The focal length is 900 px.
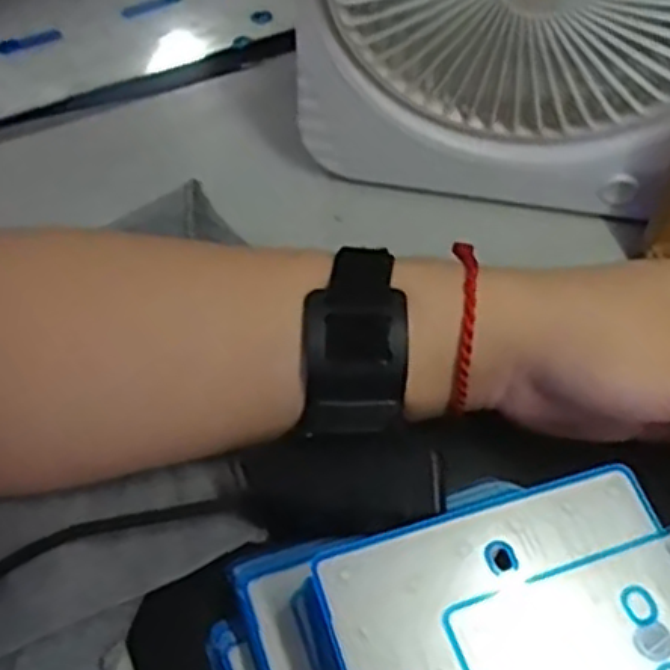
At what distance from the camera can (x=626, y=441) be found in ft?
1.180

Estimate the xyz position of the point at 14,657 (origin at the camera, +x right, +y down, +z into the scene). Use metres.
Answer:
(-0.118, 0.118, 0.317)

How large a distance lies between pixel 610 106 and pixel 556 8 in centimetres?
5.6

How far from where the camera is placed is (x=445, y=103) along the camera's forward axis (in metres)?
0.411

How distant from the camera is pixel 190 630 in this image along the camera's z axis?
0.323m

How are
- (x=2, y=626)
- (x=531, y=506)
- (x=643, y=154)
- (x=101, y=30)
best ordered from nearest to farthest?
1. (x=531, y=506)
2. (x=2, y=626)
3. (x=643, y=154)
4. (x=101, y=30)

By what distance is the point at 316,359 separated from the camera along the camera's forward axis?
0.317m

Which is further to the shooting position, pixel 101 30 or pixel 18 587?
pixel 101 30

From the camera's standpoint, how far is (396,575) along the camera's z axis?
0.281m

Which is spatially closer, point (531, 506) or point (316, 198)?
point (531, 506)

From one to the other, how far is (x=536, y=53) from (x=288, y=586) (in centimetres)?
23.8

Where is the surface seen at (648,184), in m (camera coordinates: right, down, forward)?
(0.140, -0.067, 0.418)

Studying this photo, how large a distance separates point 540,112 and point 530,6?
0.053 metres

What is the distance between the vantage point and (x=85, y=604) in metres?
0.324

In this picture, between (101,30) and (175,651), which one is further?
(101,30)

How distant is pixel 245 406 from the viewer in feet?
1.067

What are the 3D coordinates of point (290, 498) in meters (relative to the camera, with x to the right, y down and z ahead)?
(-0.017, 0.063, 0.337)

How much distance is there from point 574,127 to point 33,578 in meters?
0.297

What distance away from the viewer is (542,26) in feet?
1.219

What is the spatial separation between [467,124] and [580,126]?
0.049m

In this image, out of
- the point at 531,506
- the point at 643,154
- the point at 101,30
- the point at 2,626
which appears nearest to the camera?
the point at 531,506

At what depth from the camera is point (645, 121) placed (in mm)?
397

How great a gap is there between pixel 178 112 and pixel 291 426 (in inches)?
8.87
